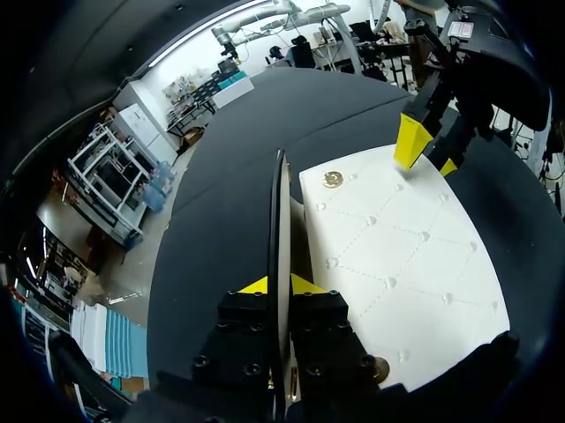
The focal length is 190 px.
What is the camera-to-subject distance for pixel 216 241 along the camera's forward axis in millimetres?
283

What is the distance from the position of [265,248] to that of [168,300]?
0.203 m

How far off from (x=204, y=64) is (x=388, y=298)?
217.94 inches

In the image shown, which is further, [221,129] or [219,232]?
[221,129]

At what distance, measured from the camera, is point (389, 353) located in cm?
7.0

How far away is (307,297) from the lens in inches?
3.32

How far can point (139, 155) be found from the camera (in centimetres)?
300.0

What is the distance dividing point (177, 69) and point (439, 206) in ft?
18.899

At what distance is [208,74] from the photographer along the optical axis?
3694 millimetres

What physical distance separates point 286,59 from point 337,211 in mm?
5145

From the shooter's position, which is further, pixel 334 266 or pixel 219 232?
pixel 219 232

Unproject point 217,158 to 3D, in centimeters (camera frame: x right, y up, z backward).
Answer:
(-18.8, 15.1, -50.7)

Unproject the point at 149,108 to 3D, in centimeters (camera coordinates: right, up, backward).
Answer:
(-336.3, 257.1, -333.0)

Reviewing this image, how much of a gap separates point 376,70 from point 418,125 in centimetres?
219.8

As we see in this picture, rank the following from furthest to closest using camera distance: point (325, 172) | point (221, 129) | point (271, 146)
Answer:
point (221, 129)
point (271, 146)
point (325, 172)

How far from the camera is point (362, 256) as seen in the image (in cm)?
11.3

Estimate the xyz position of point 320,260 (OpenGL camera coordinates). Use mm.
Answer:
(27, -36, -127)

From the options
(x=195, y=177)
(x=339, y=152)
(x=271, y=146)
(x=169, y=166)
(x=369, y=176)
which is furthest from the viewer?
(x=169, y=166)

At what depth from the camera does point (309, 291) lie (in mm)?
91

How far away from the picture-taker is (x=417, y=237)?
10.3 cm

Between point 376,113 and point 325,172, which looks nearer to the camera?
point 325,172

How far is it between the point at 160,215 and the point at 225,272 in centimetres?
299.5

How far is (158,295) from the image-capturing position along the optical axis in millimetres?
266
